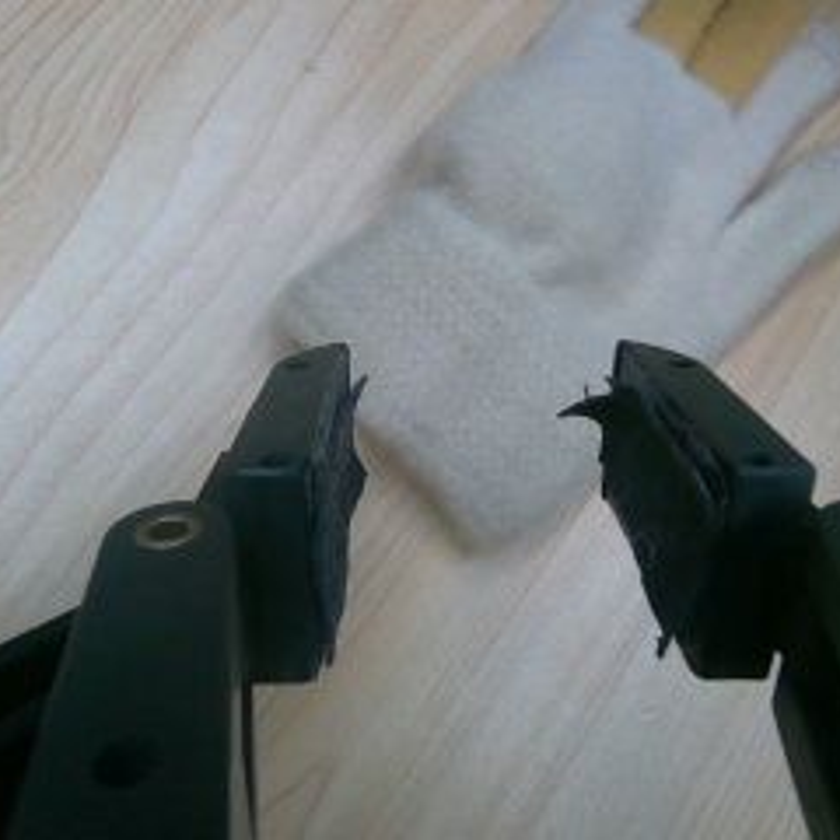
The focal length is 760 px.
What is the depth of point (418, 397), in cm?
16.0
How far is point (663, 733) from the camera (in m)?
0.162
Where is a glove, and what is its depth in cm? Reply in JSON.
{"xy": [572, 236], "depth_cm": 17.0}
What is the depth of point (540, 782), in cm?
15.5
